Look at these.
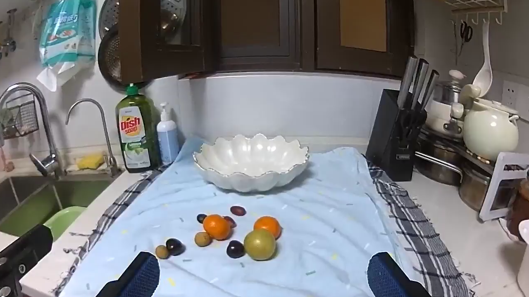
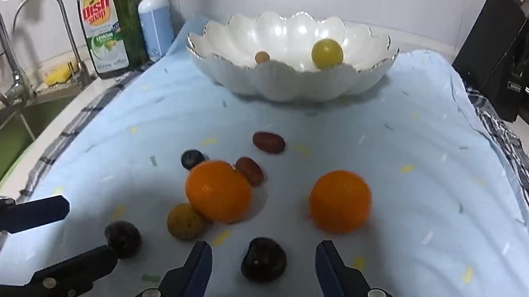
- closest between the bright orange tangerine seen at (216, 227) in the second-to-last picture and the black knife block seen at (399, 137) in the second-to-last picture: the bright orange tangerine
